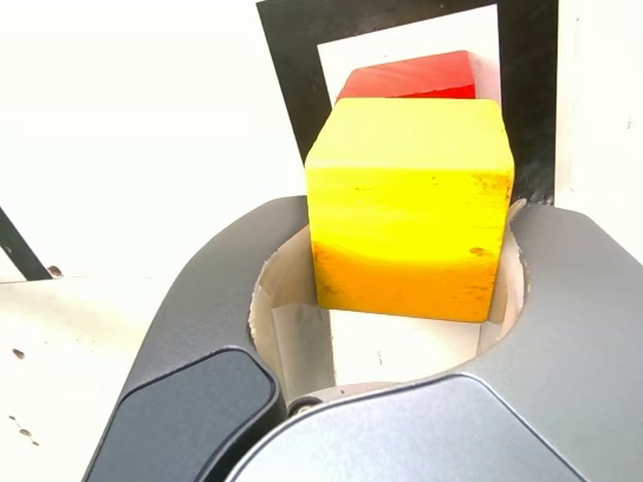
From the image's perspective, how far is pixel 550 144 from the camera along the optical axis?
0.171m

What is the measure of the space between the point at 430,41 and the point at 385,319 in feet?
0.442

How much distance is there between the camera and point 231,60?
176 millimetres

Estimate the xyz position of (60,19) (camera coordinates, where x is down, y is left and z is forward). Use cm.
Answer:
(-8.7, 10.2, 17.9)

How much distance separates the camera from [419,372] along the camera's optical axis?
0.255 m

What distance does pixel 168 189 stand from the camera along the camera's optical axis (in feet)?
0.710

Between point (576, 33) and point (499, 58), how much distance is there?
24 mm

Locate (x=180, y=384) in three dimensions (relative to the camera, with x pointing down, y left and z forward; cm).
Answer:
(2.2, 2.2, 7.0)

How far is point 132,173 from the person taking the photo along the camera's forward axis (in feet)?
0.705

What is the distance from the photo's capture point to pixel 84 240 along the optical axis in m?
0.246

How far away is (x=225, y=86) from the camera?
0.182m

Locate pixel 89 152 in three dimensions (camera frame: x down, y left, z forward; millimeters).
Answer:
(-41, 108, 213)

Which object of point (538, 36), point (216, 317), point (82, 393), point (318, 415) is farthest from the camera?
point (82, 393)

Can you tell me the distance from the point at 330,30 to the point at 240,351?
0.425ft

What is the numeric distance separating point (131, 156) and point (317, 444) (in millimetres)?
187

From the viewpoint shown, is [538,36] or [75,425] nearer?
[538,36]

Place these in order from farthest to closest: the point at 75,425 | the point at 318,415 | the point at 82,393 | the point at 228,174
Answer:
the point at 75,425 > the point at 82,393 > the point at 228,174 > the point at 318,415

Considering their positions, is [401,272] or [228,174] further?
[228,174]

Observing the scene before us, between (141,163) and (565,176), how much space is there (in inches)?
7.09

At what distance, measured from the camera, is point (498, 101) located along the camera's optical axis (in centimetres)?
16.6

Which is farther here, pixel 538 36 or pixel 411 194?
pixel 538 36

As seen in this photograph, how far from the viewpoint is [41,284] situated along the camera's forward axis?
10.78 inches

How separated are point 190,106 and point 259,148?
0.032 meters
